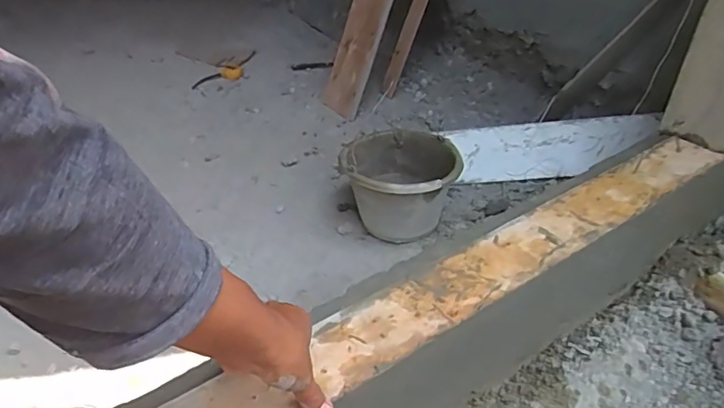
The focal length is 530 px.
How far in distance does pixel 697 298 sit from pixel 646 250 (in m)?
0.116

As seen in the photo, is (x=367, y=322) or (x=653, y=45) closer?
(x=367, y=322)

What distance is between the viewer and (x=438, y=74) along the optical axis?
1.664 metres

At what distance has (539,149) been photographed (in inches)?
45.31

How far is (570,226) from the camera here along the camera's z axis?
706 mm

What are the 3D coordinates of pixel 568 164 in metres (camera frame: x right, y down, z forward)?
(0.446, -0.086, 1.140)

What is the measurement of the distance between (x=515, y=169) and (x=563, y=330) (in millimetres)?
466

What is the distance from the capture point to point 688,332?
2.714ft

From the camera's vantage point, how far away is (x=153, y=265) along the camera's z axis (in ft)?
1.014

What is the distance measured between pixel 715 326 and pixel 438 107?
0.905 m

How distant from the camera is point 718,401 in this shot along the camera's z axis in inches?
29.68

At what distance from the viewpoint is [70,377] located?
32.05 inches

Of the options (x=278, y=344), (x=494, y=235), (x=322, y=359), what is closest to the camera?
(x=278, y=344)

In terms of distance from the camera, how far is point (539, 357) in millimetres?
777

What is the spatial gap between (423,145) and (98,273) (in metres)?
0.844

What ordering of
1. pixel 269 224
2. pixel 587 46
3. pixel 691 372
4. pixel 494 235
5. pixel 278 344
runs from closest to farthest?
pixel 278 344 < pixel 494 235 < pixel 691 372 < pixel 269 224 < pixel 587 46

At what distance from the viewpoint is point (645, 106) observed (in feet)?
3.605

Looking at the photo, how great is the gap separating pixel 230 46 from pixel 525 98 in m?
1.091

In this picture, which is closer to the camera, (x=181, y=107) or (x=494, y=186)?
(x=494, y=186)

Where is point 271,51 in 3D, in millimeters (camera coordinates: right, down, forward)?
(-333, -562, 1948)

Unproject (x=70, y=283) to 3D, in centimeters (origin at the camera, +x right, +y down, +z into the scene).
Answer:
(-15.3, 4.2, 27.8)

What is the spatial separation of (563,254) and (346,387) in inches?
13.04

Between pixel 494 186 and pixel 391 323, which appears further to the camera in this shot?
pixel 494 186
